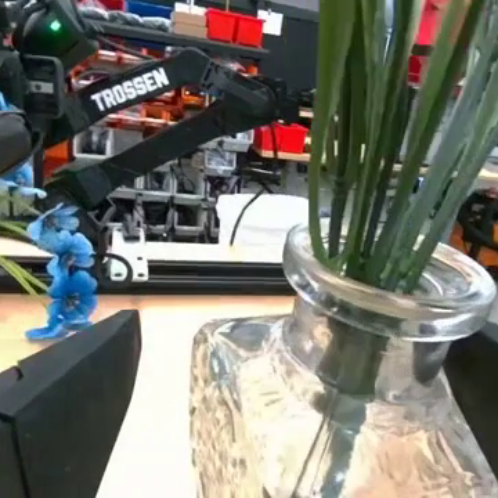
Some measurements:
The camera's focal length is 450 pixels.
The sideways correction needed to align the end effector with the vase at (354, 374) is 13 mm right.
